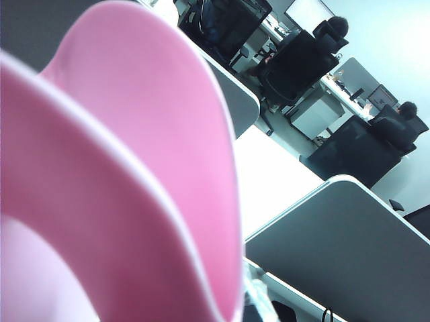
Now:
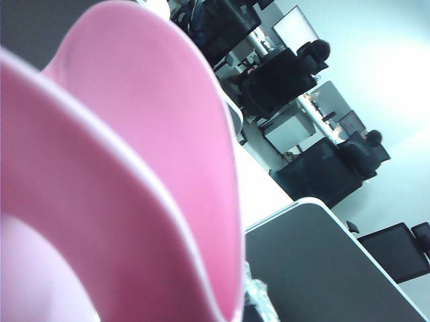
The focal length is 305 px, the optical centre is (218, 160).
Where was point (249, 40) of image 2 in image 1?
[263, 29]
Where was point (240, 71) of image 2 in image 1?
[257, 62]
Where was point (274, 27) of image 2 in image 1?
[286, 11]
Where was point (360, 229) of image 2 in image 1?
[405, 207]
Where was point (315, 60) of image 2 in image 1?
[333, 38]
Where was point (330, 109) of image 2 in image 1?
[357, 86]
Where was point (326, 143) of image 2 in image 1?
[357, 122]
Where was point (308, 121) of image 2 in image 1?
[335, 102]
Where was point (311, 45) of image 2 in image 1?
[327, 23]
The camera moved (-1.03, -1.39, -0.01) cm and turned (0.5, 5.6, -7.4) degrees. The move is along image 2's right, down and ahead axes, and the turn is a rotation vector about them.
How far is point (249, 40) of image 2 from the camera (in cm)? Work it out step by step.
Match in image 1: (263, 29)
Lens distortion: small
With the camera's turn undone = (263, 29) rotated by (-0.5, -5.6, 7.4) degrees = (249, 39)
Parallax in y = 39 - 40 = -1 px, too small to triangulate
Depth ≈ 348.8 cm
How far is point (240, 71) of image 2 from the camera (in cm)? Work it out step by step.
Match in image 1: (257, 62)
Lens distortion: small
With the camera's turn undone = (257, 62) rotated by (-0.5, -5.6, 7.4) degrees = (239, 70)
Parallax in x = 239 - 240 = -1 px, too small to triangulate
Depth ≈ 395.6 cm
